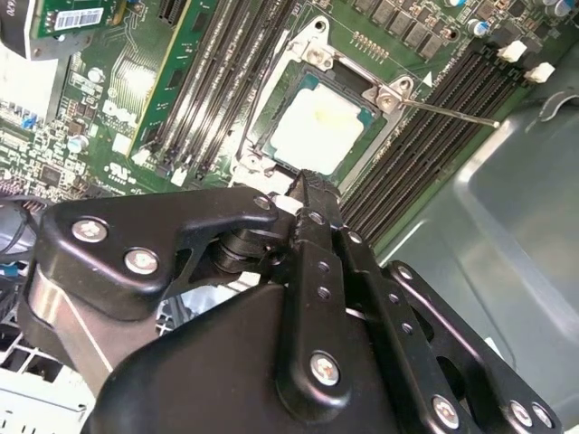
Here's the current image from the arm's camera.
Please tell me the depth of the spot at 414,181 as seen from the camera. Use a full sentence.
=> From the lens, the spot at 414,181 is about 226 mm away.
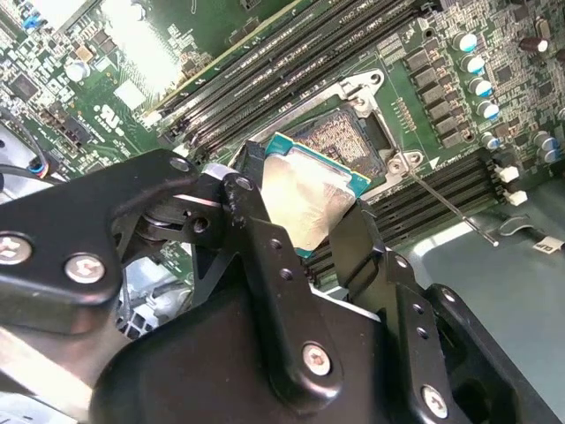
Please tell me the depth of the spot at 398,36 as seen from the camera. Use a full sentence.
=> From the lens, the spot at 398,36 is about 174 mm away.
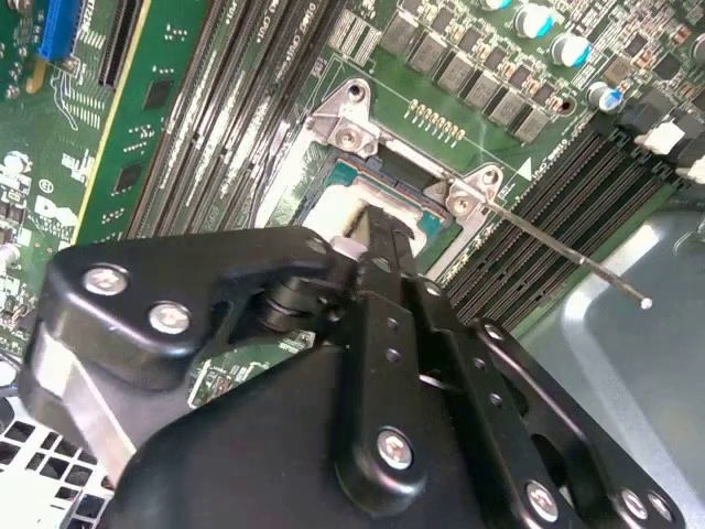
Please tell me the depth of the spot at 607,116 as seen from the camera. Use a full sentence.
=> From the lens, the spot at 607,116 is about 138 mm away.
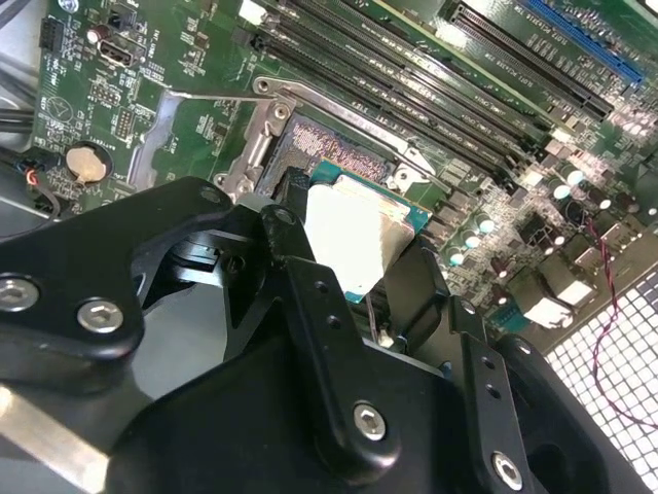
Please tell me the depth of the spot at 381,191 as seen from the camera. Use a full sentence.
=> From the lens, the spot at 381,191 is about 139 mm away.
